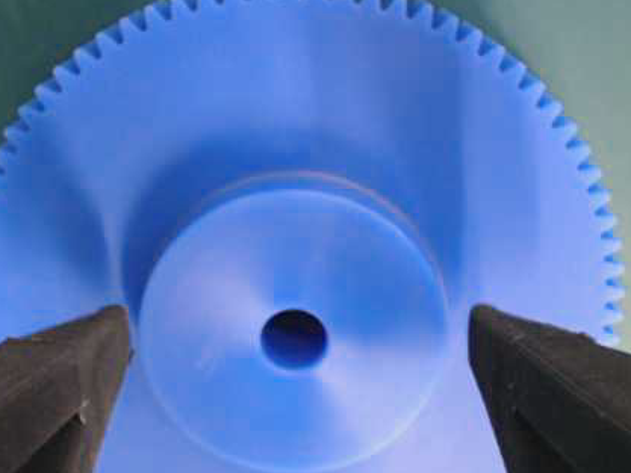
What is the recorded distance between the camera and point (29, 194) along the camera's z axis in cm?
17.6

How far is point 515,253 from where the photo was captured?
18.0cm

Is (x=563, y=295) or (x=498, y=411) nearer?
(x=498, y=411)

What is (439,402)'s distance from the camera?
19.0 cm

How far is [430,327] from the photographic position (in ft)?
0.574

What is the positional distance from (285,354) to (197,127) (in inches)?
1.76

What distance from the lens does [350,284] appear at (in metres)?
0.172

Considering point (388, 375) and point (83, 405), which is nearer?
point (83, 405)

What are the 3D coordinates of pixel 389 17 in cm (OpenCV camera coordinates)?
(1.3, -3.8, 16.8)

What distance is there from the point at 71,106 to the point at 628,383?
107mm

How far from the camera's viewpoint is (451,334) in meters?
0.184

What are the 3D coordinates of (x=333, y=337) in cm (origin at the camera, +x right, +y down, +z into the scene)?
(0.3, 1.8, 17.5)

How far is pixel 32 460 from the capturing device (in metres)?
0.138

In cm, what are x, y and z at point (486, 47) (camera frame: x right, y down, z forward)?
(3.0, -3.4, 17.3)

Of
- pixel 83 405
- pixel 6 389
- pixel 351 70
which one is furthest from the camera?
pixel 351 70

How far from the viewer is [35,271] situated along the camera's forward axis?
0.181 meters

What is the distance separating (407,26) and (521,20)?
0.024 metres

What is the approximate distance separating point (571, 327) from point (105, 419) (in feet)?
0.293

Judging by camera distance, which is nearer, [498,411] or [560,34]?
[498,411]

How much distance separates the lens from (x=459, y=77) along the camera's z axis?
0.560 ft

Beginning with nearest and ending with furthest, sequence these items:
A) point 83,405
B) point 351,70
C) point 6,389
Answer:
point 6,389
point 83,405
point 351,70

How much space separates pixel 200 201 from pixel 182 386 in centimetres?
3.4

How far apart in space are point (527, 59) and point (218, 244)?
0.220 feet
